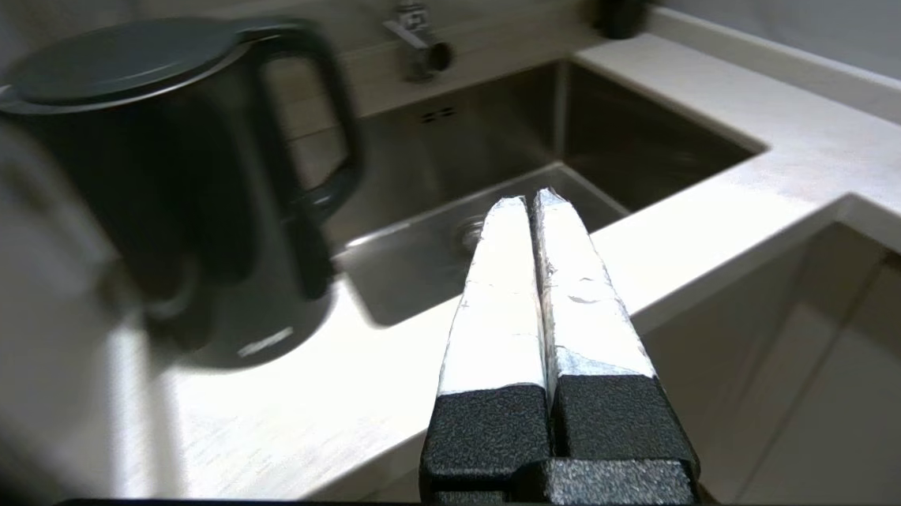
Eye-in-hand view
Which of the two gets the larger horizontal pixel coordinate, the kettle or the handle?

the handle

Would sliding the kettle leftward in the image start closing the horizontal gap to the handle?

no

